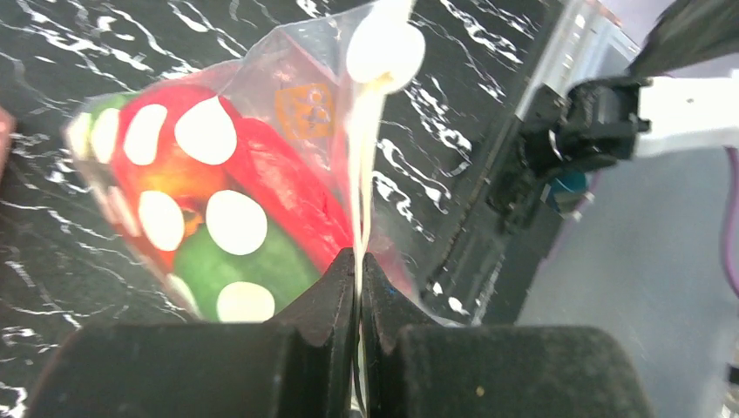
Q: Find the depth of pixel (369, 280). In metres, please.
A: Pixel (369, 280) appears at a camera distance of 0.106 m.
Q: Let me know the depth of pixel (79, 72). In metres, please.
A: Pixel (79, 72) lies at roughly 0.342 m from the camera.
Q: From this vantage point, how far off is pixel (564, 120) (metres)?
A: Along the camera's viewing axis, pixel (564, 120) is 0.402 m out.
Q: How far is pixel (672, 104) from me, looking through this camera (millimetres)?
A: In this image, the depth of pixel (672, 104) is roughly 343 mm.
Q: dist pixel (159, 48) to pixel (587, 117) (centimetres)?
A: Going straight from pixel (159, 48) to pixel (587, 117) covers 43.1 cm.
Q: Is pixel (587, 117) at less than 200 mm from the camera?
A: nope
